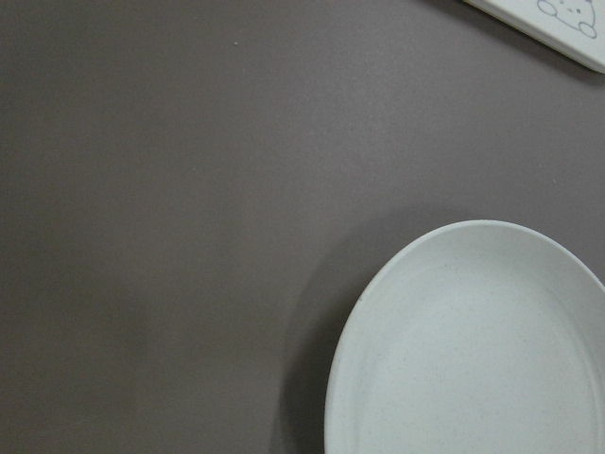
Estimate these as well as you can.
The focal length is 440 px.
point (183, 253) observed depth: 207 millimeters
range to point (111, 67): 217 millimeters
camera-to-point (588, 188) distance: 307 millimeters
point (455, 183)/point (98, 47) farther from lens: Point (455, 183)
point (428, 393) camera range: 226 millimeters
